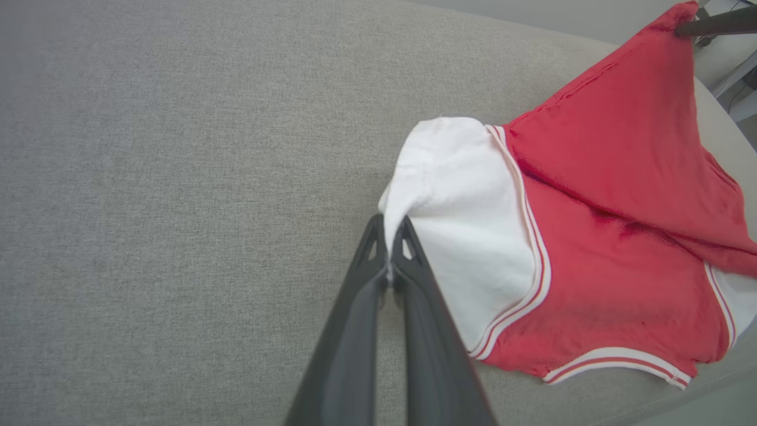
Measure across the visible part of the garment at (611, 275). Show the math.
Physical size ≈ 25.1 cm
Opposite edges: (536, 109), (657, 375)
Size in pixels = √((657 − 536)² + (375 − 109)²) = 292 px
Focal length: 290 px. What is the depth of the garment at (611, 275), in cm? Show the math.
Distance = focal length × physical size / size in pixels = 290 × 25.1 / 292 = 24.9 cm
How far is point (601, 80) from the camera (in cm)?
26.2
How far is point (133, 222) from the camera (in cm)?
18.4
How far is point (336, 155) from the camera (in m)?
0.23
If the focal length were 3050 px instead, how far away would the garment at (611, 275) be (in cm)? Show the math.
Distance = focal length × physical size / size in pixels = 3050 × 25.1 / 292 = 262.2 cm
